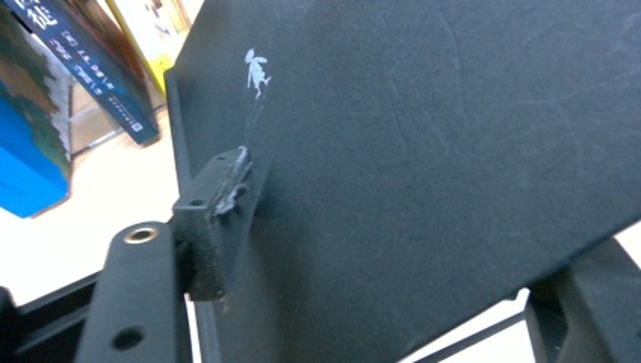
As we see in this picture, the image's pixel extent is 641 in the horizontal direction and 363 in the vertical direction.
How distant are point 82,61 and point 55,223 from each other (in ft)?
0.322

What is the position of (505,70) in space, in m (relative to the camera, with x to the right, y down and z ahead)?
(0.033, -0.019, 0.057)

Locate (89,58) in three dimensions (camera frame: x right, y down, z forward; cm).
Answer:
(-12.2, -6.5, 17.3)

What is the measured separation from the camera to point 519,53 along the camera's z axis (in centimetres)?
5.6

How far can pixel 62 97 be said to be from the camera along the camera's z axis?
0.261m

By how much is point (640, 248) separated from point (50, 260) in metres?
0.293

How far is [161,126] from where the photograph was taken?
0.237 m

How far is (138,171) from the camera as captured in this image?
213mm

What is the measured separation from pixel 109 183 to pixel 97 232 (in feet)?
0.118

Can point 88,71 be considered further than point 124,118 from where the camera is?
No

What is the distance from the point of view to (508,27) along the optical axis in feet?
0.189

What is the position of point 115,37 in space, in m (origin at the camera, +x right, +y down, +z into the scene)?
(-0.152, -0.107, 0.242)

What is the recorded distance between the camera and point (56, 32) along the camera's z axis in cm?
15.9

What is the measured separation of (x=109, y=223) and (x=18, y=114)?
0.286 feet

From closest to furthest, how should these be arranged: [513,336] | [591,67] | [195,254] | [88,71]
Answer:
1. [591,67]
2. [195,254]
3. [513,336]
4. [88,71]

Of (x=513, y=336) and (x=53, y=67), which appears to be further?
(x=53, y=67)

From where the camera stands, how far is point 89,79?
179mm

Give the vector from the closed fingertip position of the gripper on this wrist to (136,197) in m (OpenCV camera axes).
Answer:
(-0.123, 0.003, 0.087)

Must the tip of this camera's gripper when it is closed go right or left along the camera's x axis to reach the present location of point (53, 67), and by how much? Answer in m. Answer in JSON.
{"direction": "left", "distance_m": 0.236}

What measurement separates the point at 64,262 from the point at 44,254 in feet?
0.052

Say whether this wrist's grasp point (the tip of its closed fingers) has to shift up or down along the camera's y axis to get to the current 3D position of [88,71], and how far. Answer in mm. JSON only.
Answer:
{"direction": "up", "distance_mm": 66}

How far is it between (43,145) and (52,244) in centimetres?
6.2

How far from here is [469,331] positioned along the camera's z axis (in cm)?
13.3

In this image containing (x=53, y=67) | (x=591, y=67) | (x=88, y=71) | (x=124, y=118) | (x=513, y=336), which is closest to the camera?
(x=591, y=67)

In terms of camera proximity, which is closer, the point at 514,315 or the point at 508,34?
the point at 508,34

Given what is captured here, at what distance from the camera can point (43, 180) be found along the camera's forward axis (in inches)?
7.39

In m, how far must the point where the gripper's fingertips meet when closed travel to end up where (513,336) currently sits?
0.089
